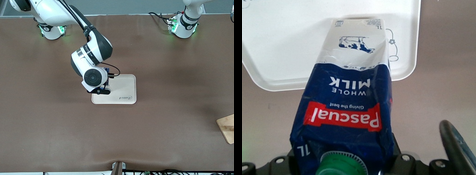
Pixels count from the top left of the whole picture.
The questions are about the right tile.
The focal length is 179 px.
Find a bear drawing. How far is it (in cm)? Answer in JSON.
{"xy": [392, 46], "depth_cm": 30.7}
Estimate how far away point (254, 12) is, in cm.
27.5
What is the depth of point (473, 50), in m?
0.314
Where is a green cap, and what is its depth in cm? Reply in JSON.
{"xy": [341, 169], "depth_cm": 9.4}
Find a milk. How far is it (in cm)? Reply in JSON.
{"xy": [347, 115], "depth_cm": 11.2}
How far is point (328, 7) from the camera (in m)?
0.270
